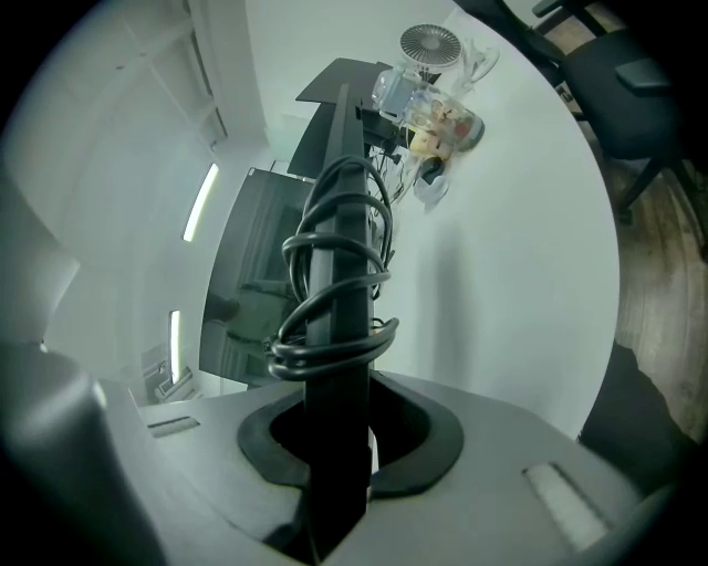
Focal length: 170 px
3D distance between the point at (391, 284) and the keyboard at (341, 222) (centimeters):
34
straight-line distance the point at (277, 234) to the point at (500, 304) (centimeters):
49
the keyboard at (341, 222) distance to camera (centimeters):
8
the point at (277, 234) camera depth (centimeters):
42
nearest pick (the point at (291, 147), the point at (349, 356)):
point at (349, 356)
